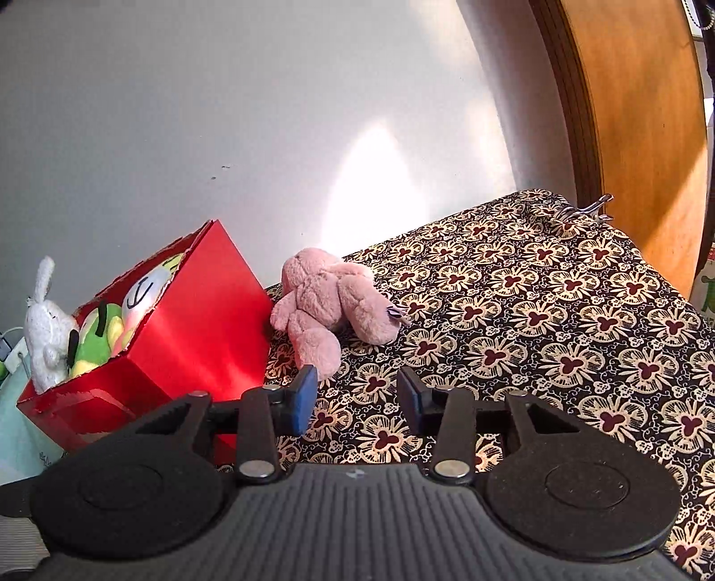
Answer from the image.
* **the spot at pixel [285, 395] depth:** 10.1 cm.
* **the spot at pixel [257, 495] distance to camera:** 4.9 cm.
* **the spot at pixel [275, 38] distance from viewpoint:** 28.2 cm.
